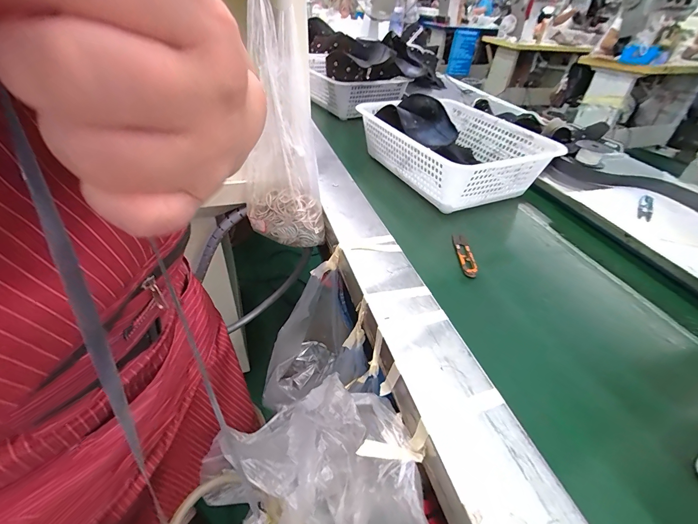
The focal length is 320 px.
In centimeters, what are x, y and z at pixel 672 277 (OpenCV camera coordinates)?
(50.1, 2.4, 49.8)

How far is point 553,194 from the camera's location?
69.7 centimetres

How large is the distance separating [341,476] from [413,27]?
1.603 metres

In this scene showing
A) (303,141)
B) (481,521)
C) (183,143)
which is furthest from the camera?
(303,141)

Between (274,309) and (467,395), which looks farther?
(274,309)

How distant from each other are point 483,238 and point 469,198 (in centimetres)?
8.8

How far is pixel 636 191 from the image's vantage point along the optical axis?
2.263ft

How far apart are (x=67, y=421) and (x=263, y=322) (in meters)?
1.023

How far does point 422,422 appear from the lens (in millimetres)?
295

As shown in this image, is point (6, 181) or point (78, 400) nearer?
point (6, 181)

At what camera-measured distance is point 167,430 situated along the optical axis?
442 mm

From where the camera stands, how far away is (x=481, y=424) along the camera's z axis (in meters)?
0.296

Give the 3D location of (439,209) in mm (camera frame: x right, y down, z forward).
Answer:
(179, -103, 639)

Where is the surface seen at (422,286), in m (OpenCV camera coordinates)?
(0.098, 0.033, 0.429)

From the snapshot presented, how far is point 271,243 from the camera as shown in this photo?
4.631ft

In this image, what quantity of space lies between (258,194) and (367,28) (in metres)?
1.611

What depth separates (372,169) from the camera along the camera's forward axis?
82.9 centimetres

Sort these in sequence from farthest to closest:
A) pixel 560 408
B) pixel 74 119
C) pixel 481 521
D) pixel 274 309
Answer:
1. pixel 274 309
2. pixel 560 408
3. pixel 481 521
4. pixel 74 119

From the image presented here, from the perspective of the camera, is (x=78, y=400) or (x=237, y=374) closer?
(x=78, y=400)

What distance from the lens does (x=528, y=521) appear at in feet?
0.797

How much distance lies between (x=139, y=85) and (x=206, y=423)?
0.570 metres

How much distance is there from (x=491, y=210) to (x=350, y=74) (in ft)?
1.820

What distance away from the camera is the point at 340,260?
48.6 centimetres
